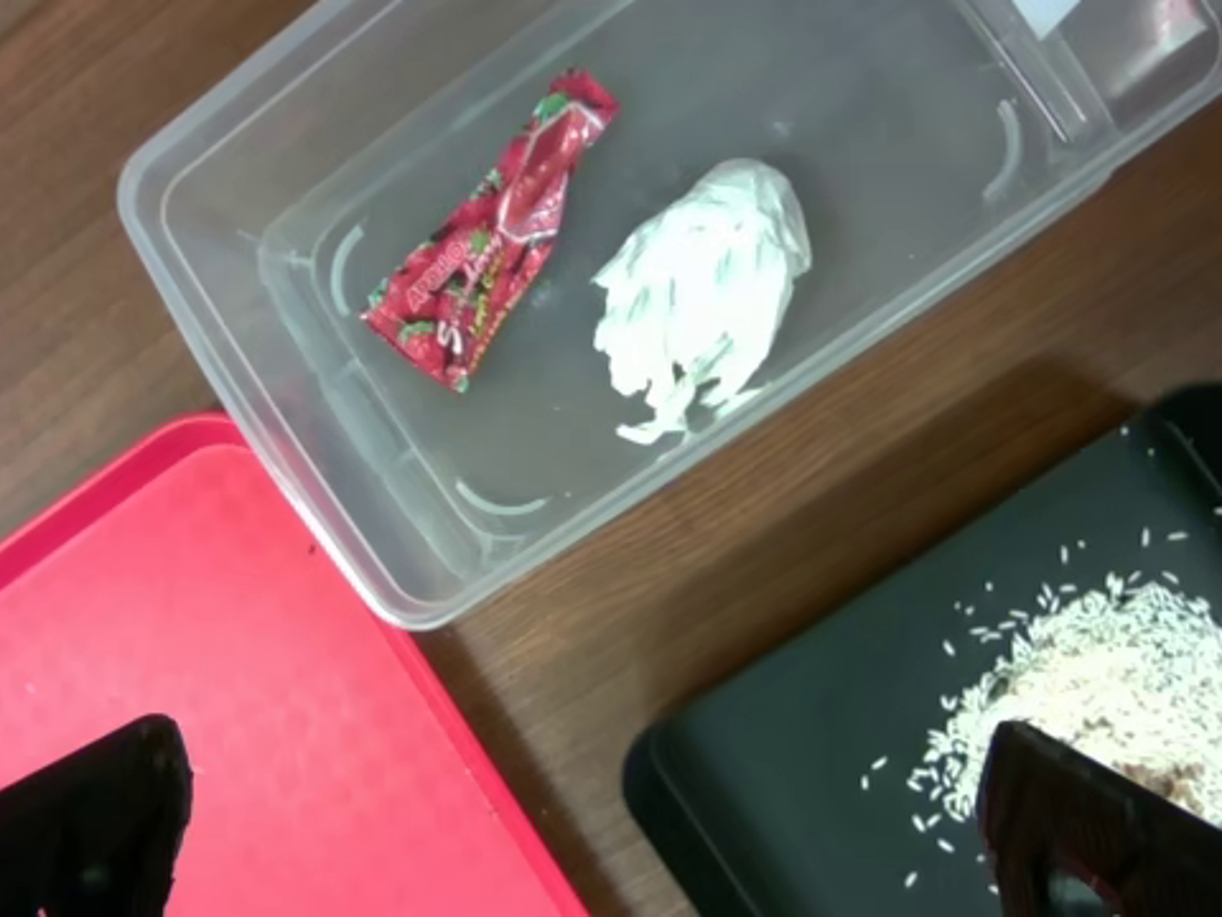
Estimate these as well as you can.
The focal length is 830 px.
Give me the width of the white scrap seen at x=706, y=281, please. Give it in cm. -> 7.2 cm
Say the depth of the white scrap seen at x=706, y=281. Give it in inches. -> 12.5 in
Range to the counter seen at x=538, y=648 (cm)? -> 35.6 cm
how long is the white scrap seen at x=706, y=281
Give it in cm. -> 10.3 cm
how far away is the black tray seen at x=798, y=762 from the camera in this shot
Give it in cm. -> 33.9 cm
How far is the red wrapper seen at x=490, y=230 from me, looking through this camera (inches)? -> 13.3 in
